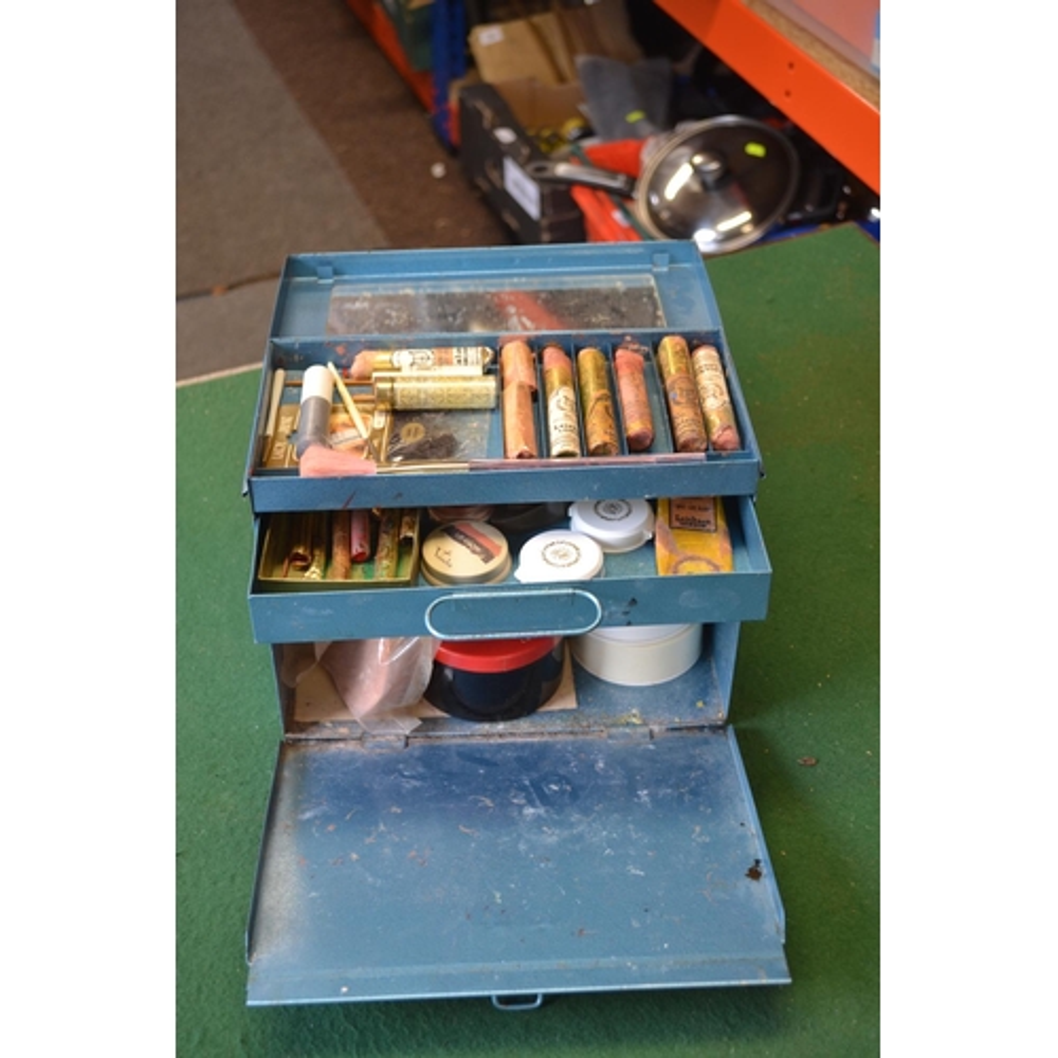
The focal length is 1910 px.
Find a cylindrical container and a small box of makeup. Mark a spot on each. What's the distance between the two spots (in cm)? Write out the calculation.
Cylindrical container: at (496, 678), depth ≈ 108.2 cm
Small box of makeup: at (504, 629), depth ≈ 101.2 cm
Offset in the image plane ≈ 3.2 cm
Depth offset = 108.2 − 101.2 = 7.0 cm
Straight-line distance = √(offset in the image plane² + depth offset²) = √(3.2² + 7.0²) = 7.7 cm
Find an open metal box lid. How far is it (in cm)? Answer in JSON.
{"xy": [511, 868], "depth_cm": 102.5}
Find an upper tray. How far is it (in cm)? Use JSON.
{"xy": [496, 318], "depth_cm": 114.2}
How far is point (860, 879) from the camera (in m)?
1.042
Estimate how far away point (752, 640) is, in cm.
117.7
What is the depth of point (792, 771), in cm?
109.6
